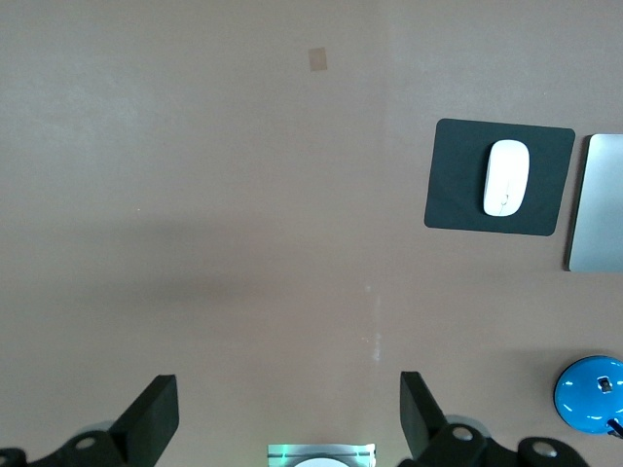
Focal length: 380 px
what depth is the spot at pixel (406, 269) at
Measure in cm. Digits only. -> 59.8
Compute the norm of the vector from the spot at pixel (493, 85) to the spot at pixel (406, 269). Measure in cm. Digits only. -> 29.7
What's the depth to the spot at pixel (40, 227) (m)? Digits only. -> 0.579
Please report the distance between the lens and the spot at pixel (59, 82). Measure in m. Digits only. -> 0.533
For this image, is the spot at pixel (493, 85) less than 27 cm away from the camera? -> no
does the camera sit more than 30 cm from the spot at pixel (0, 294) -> yes
